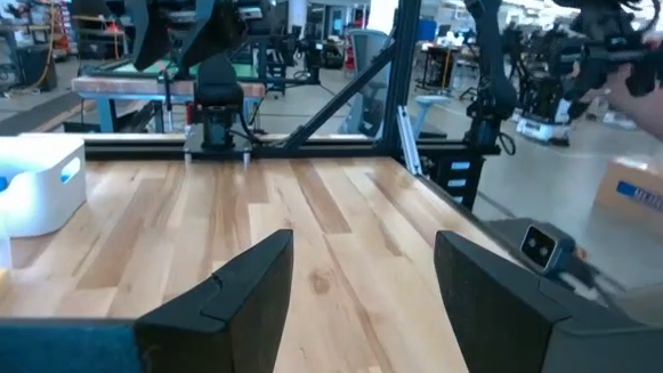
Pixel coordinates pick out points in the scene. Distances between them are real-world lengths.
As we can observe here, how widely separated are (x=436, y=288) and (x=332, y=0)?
3.739 meters

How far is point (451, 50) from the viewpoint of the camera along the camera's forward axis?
4.266 meters

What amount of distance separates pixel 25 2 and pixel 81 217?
15.520 feet

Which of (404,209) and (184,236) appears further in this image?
(404,209)

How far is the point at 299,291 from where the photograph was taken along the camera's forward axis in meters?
0.378

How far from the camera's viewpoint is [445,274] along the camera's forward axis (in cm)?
9.9

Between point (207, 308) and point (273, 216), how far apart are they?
18.49 inches

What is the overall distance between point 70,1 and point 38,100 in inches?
44.42

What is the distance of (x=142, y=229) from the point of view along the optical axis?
1.529 feet

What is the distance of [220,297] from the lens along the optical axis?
65 mm

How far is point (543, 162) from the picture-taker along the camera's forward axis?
3760 mm

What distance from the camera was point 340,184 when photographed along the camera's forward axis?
657 mm

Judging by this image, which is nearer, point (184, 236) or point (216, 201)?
point (184, 236)

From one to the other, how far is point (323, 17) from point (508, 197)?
2403 millimetres

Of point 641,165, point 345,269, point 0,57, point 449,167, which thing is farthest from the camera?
point 0,57

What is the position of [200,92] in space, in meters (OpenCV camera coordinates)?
(-0.234, -0.167, 0.660)

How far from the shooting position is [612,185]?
111.90 inches

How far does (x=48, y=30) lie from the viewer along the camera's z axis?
3.925m

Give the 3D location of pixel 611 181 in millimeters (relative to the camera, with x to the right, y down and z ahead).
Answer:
(2209, -36, 2855)

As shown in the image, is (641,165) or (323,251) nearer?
(323,251)

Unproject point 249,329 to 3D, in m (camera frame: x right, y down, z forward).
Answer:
(-0.014, 0.025, 0.065)

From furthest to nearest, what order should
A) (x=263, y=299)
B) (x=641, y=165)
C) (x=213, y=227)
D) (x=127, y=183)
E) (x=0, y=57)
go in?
(x=0, y=57) > (x=641, y=165) > (x=127, y=183) > (x=213, y=227) > (x=263, y=299)

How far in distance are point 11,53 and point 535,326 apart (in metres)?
5.228
